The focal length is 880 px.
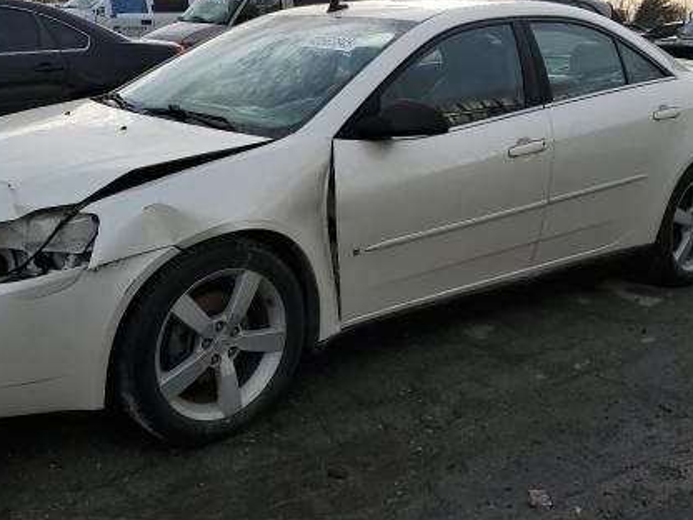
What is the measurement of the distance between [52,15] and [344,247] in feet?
16.7

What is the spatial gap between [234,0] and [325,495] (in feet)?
41.5

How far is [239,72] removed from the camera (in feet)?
12.7

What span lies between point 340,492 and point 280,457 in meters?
0.30

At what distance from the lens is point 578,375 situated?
3.82 m

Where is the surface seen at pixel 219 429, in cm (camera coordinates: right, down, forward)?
(-45, 59, 309)

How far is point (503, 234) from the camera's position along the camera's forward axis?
12.8 feet

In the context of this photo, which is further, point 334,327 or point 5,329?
point 334,327

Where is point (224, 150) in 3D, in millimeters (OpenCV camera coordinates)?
(-431, -385, 3076)

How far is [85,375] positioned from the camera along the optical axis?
108 inches

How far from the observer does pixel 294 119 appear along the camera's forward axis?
3351 mm

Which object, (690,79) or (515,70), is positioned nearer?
(515,70)

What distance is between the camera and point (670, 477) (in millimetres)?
3046

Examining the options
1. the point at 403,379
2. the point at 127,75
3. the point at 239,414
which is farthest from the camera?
the point at 127,75

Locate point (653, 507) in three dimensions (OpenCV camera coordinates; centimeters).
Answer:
(96, 77, 287)

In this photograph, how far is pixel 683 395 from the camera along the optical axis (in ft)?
12.0

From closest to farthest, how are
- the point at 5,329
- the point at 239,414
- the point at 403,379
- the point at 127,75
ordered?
1. the point at 5,329
2. the point at 239,414
3. the point at 403,379
4. the point at 127,75

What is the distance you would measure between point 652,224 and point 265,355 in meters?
2.42

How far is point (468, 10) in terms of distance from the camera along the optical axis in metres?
3.93

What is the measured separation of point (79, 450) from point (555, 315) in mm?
2488

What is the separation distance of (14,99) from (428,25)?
177 inches

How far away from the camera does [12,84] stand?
7.00 metres
